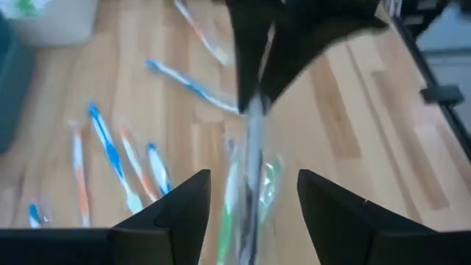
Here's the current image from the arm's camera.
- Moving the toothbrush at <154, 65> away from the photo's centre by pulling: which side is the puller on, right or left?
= left
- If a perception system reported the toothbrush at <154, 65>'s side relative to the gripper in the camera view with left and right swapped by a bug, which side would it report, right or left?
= right
